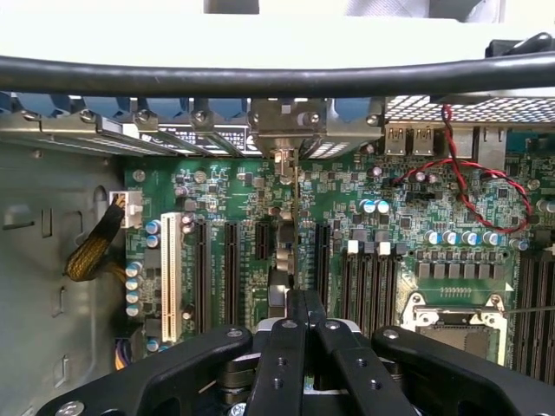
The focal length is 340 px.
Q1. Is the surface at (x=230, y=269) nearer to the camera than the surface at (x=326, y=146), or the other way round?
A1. surface at (x=326, y=146)

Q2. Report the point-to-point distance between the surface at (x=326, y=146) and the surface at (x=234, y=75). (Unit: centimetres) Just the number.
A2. 8.5

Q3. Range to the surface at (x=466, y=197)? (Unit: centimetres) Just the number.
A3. 23.2

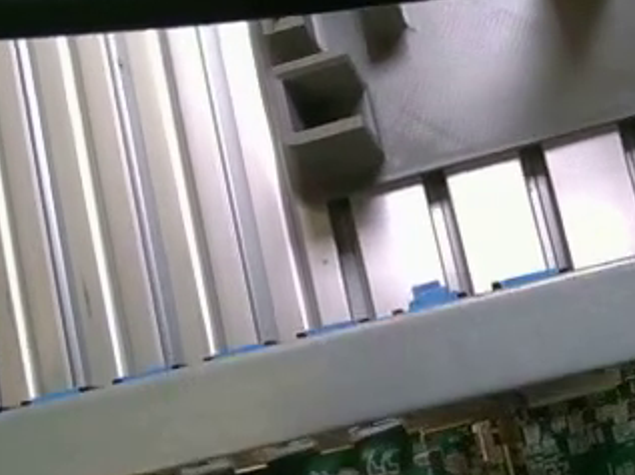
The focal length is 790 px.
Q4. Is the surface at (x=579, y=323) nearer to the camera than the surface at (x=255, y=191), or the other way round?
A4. surface at (x=579, y=323)

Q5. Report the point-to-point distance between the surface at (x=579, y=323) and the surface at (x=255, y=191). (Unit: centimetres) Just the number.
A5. 21.8

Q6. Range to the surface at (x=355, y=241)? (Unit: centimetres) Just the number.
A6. 31.8

